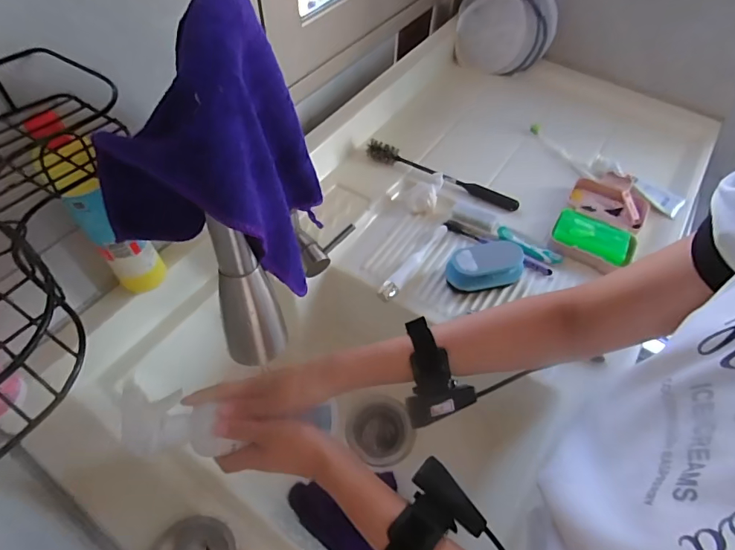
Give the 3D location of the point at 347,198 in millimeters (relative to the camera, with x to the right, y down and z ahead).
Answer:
(-34, -133, 771)

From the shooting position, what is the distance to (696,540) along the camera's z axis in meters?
0.20

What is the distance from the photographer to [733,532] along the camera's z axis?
0.615 ft

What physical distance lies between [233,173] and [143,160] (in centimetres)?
5.7

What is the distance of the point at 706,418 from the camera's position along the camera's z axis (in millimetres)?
233

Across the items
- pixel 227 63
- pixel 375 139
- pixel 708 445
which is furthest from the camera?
pixel 375 139

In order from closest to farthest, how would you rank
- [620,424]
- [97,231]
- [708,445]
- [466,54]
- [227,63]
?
[708,445] → [227,63] → [620,424] → [97,231] → [466,54]

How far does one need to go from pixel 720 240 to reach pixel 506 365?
0.20 m

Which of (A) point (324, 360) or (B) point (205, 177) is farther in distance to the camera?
(A) point (324, 360)

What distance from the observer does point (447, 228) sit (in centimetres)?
72.4

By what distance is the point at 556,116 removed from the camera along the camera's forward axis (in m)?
0.90

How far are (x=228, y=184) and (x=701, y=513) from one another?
0.986 ft

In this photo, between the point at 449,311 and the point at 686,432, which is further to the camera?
the point at 449,311

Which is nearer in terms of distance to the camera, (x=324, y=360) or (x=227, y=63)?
(x=227, y=63)

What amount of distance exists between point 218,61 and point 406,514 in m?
0.37

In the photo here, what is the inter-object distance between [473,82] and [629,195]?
433mm

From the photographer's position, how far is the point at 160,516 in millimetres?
468

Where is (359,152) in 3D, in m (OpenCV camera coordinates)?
(-0.014, -0.223, 0.806)

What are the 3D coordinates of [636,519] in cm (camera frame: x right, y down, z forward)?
(14.2, 12.9, 23.4)

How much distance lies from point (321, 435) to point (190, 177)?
0.26m

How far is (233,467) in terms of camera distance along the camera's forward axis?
43.4 cm

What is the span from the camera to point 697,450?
0.751 feet

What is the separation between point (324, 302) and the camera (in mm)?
727
